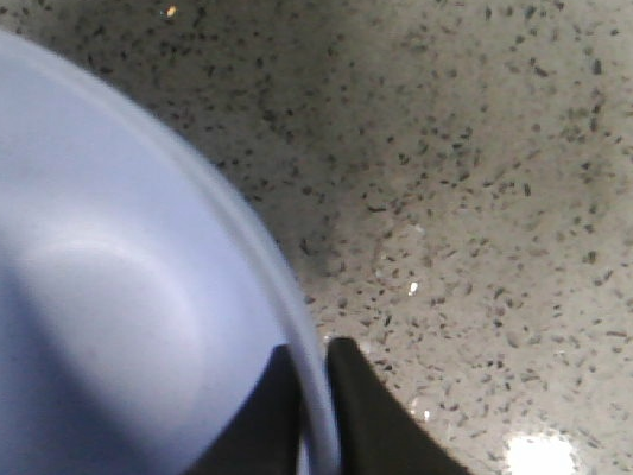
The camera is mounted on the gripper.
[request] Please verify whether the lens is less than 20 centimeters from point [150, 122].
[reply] Yes
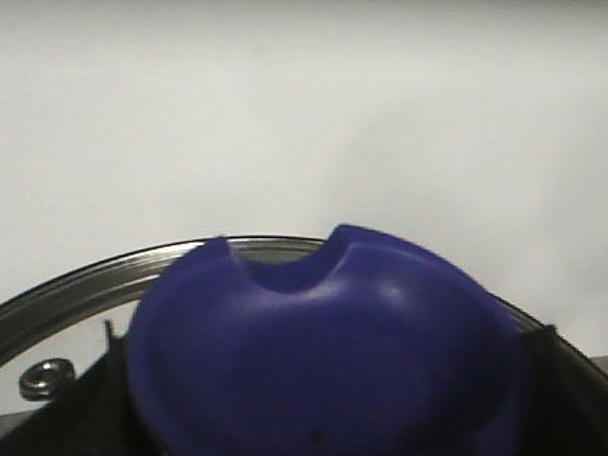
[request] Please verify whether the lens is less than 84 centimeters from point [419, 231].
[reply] Yes
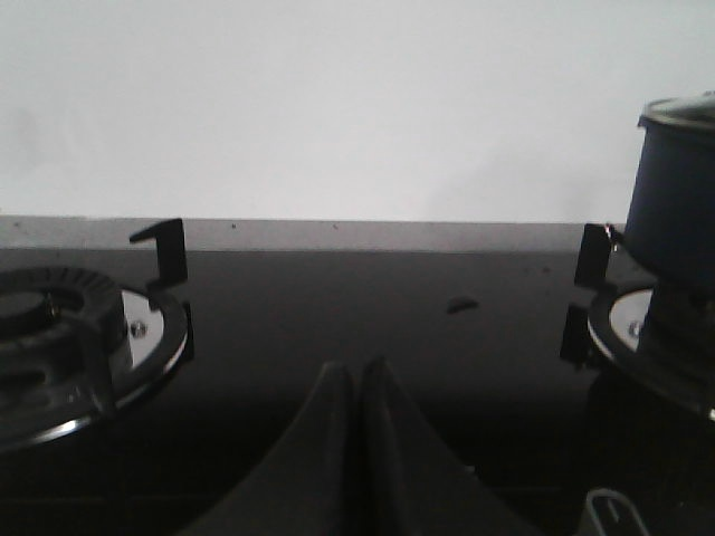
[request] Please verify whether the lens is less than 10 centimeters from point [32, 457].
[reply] No
